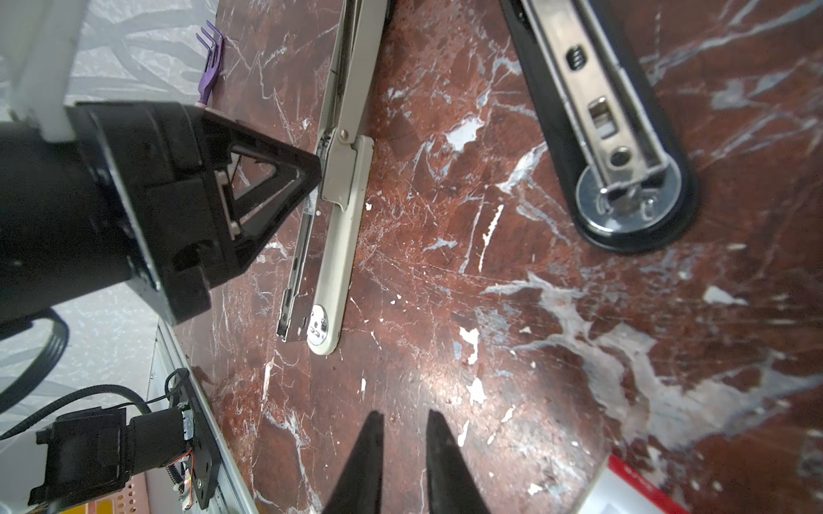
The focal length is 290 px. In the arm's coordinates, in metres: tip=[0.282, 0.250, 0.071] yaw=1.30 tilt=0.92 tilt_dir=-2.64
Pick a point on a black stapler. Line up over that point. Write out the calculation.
Black stapler: at (601, 111)
Spot straight below the gripper: (483, 384)
Error right in the image ≈ 0.059 m
Error up in the image ≈ 0.093 m
Image right, in the arm's axes = (cos(yaw), sin(yaw)) = (cos(1.30), sin(1.30)) = (0.267, 0.964)
Image up, in the arm's axes = (-sin(yaw), cos(yaw)) = (-0.964, 0.267)
Move = error right * image right + error up * image up = 0.059 * (0.267, 0.964) + 0.093 * (-0.964, 0.267) = (-0.074, 0.082) m
Target = tip + move = (0.282, 0.250) + (-0.074, 0.082) = (0.208, 0.332) m
Distance to move = sqrt((-0.074)^2 + 0.082^2) = 0.110 m
Lined up before the move (within 0.02 m)? 0.110 >= 0.02, so no
